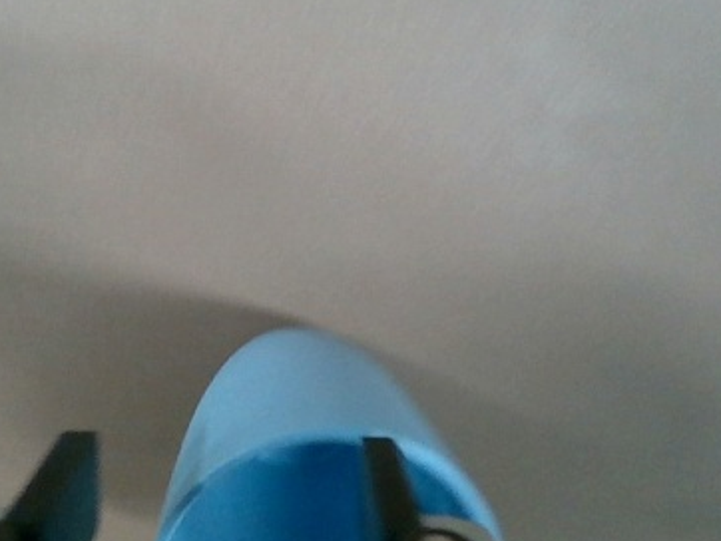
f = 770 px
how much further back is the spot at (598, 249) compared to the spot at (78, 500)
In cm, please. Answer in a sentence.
That's about 12.2 centimetres.
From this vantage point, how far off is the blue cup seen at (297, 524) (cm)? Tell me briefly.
About 25.1 centimetres from the camera.
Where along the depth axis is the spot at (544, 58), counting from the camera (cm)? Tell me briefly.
25.0 centimetres or so.
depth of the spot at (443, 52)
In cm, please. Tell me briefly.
24.5 centimetres from the camera.
